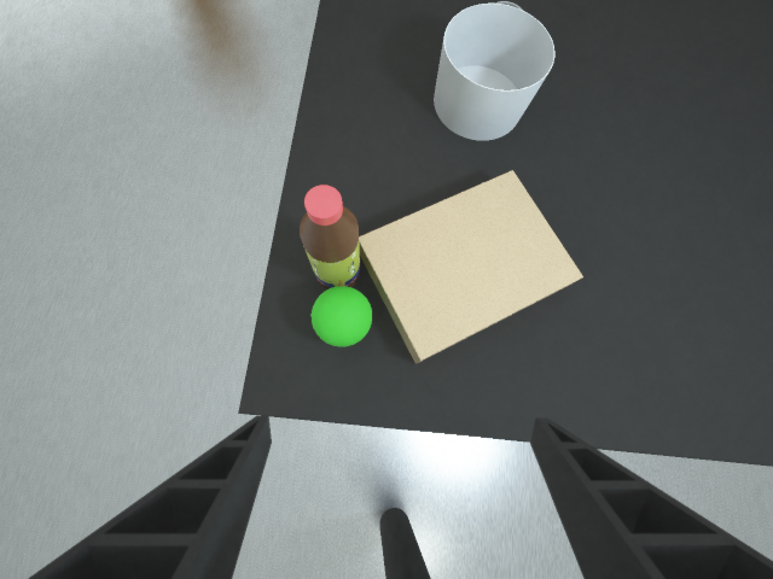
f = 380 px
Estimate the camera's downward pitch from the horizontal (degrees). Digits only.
73
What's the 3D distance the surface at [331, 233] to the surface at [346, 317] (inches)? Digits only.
4
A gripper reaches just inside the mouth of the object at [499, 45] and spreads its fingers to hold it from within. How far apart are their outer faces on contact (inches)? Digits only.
5
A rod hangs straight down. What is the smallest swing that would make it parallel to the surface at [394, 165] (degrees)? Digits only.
90
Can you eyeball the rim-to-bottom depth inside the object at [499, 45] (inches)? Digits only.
4
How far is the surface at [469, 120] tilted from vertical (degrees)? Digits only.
3
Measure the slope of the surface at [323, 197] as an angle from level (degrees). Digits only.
0
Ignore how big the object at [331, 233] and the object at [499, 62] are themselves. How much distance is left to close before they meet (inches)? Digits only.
9
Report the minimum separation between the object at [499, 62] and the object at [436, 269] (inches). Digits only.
3
